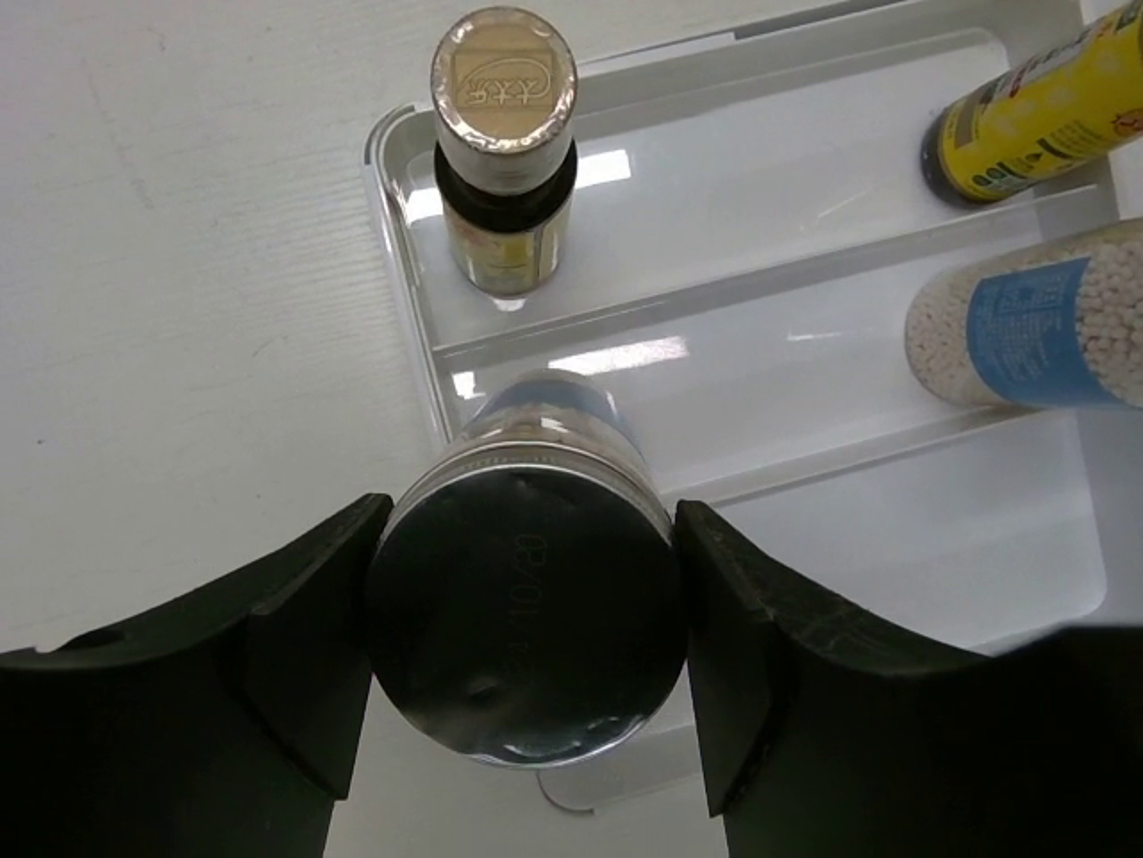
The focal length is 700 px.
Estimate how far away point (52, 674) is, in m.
0.051
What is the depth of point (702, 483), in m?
0.296
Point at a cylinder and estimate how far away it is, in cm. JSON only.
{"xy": [525, 588], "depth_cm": 11.5}
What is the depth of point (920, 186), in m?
0.292
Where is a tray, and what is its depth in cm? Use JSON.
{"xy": [759, 231], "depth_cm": 29.0}
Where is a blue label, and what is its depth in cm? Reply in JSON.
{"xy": [1026, 349], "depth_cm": 22.8}
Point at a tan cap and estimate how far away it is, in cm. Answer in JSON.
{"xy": [506, 81], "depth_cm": 13.1}
